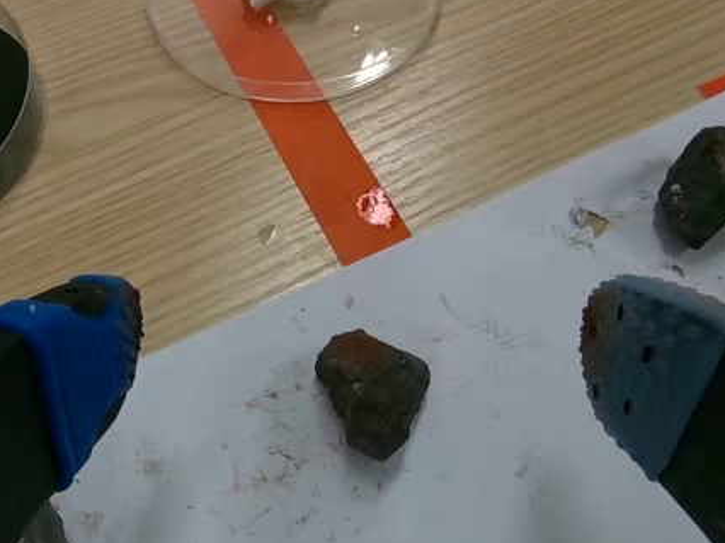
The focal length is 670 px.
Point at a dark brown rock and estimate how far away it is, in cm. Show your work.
Position in the image: (373, 390)
Endpoints: (315, 368), (415, 418)
Apparent size = √((415 - 315)² + (418 - 368)²) = 112 px
True size ≈ 2.5 cm
Depth = focal length · true size / apparent size = 670 · 2.5 / 112 = 15.0 cm
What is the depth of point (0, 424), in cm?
8.5
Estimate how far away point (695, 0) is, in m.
0.203
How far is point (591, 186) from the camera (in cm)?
17.8
